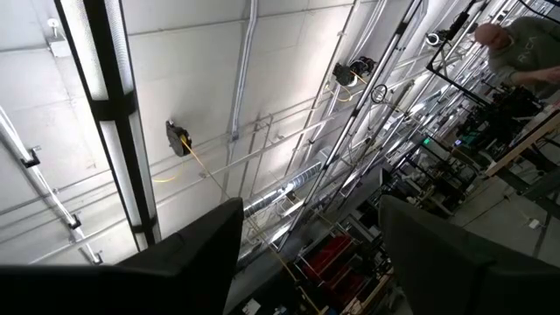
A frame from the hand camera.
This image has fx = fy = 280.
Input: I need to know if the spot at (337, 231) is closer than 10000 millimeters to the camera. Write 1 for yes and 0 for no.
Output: 1
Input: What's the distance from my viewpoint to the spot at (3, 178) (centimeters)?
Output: That's 170.7 centimeters.
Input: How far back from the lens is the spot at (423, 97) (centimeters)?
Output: Its depth is about 446.5 centimeters.
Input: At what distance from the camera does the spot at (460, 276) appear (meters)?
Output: Looks like 0.062 meters.
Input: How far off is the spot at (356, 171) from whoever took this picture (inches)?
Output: Depth: 192.4 inches.
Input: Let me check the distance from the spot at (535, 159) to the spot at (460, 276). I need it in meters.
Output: Roughly 3.117 meters in a straight line.
